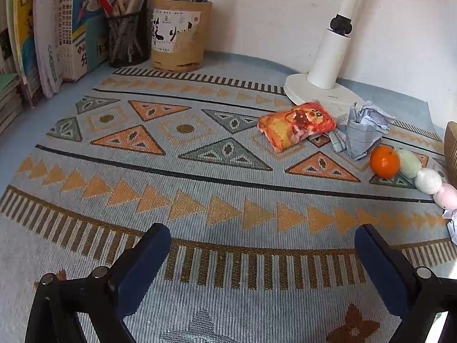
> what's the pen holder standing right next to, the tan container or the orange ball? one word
Container
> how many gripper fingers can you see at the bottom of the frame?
There are two gripper fingers.
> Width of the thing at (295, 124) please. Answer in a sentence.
It's about 3.7 cm across.
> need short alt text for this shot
Gripper over a patterned cloth-covered desk
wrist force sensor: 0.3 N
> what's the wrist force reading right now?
0.3 N
